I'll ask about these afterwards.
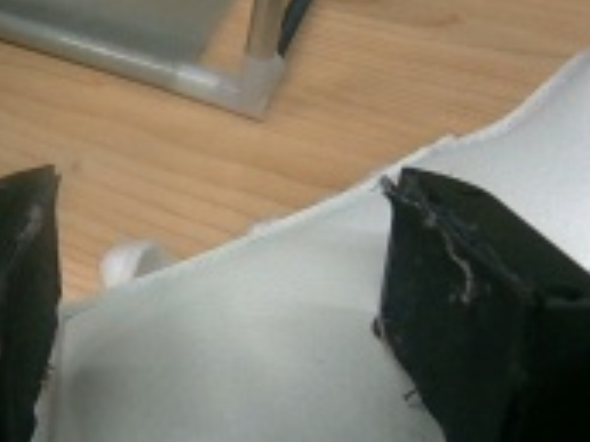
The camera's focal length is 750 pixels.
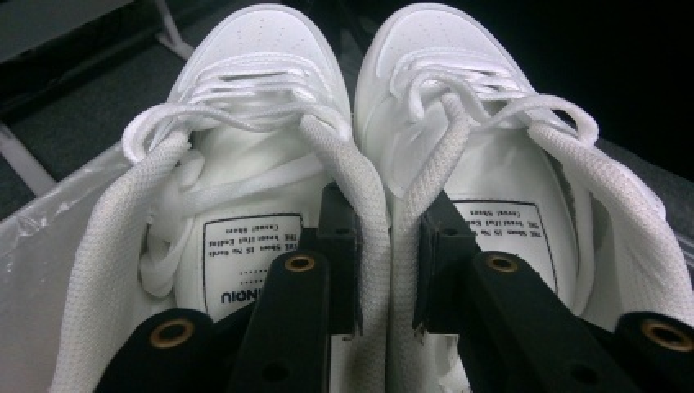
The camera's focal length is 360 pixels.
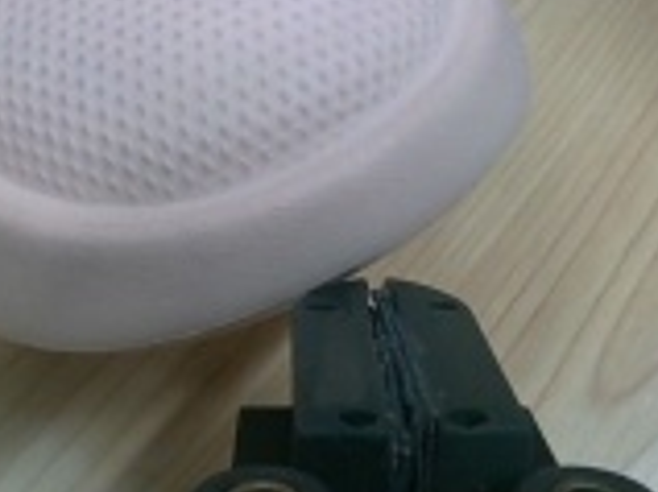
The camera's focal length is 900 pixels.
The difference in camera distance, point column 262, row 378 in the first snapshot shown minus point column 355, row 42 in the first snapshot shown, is -18.2 cm.
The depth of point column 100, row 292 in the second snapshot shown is 8.9 cm.
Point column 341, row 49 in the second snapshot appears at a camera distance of 152.6 cm.
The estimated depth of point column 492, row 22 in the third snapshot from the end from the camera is 32.4 cm.
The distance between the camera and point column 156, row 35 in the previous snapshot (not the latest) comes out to 160.7 cm.
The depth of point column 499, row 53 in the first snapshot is 31.1 cm.
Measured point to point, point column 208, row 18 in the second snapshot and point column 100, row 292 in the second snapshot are 190.9 cm apart.
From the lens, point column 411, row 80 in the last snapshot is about 11.4 cm away.
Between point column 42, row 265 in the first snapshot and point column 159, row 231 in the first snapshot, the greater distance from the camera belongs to point column 159, row 231 in the first snapshot.
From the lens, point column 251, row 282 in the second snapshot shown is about 11.8 cm away.
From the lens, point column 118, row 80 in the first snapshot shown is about 26.6 cm away.
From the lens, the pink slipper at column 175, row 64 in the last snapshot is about 10.9 cm away.
